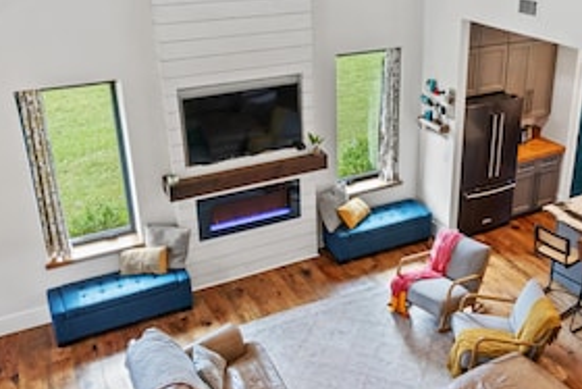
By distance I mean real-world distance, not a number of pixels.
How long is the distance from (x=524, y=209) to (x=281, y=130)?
11.4 feet

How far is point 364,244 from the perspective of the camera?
7.19 m

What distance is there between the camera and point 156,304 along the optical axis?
21.2ft

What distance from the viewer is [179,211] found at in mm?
6550

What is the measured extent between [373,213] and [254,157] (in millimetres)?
1685

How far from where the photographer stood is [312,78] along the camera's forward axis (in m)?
6.60

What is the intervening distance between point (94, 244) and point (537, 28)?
4738mm

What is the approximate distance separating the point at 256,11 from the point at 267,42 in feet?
1.07

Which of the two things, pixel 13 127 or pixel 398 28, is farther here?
pixel 398 28

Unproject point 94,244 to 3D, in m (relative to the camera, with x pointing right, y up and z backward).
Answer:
(-1.89, -0.46, -6.66)

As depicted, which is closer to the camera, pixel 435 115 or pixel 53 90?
pixel 53 90

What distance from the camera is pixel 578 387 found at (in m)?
5.25

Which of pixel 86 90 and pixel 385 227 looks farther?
pixel 385 227

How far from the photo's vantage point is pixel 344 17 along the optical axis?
6553 millimetres

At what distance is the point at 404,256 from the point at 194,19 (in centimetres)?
349

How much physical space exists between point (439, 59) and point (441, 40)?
0.22m

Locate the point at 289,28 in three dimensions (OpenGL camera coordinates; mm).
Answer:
(10, 1671, -6254)

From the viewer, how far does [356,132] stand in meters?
7.30

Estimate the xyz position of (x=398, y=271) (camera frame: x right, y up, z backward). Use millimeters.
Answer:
(1136, -787, -6548)

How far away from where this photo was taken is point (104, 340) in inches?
249

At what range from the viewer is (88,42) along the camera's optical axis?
5.75m
